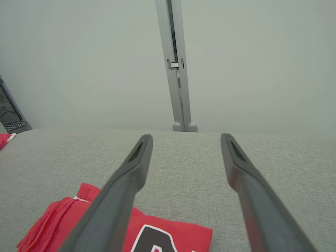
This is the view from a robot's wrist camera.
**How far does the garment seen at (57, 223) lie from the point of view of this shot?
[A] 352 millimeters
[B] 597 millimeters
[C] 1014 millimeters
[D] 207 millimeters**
D

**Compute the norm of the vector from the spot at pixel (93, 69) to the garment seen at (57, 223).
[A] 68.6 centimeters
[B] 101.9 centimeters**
A

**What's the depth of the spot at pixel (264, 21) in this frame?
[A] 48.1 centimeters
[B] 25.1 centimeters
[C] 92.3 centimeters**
A

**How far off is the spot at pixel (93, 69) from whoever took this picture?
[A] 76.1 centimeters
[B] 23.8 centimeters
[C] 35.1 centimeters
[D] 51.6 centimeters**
A

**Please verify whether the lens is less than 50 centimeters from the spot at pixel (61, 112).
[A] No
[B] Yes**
A

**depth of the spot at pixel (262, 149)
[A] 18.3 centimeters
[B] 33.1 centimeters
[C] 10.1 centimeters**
B

